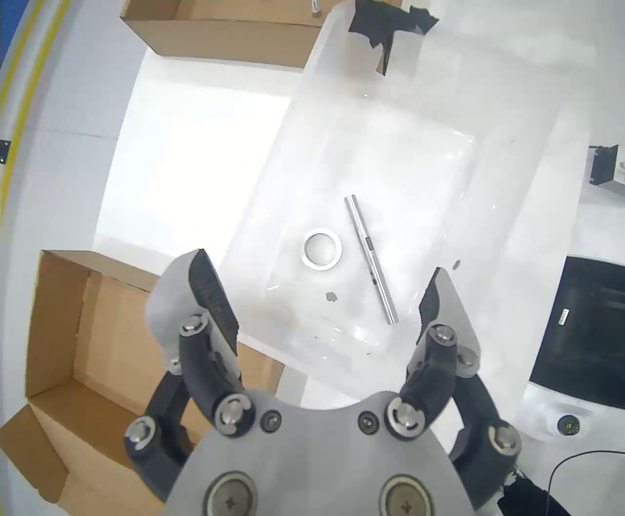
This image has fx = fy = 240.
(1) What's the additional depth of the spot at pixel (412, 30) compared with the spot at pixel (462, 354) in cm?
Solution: 10.9 cm.
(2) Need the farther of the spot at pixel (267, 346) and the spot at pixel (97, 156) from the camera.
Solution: The spot at pixel (97, 156).
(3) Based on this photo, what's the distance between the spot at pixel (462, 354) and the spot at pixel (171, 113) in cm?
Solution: 39.9 cm.
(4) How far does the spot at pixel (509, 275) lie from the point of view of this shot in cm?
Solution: 25.3 cm.
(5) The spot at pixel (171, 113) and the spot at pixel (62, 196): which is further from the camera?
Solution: The spot at pixel (62, 196).
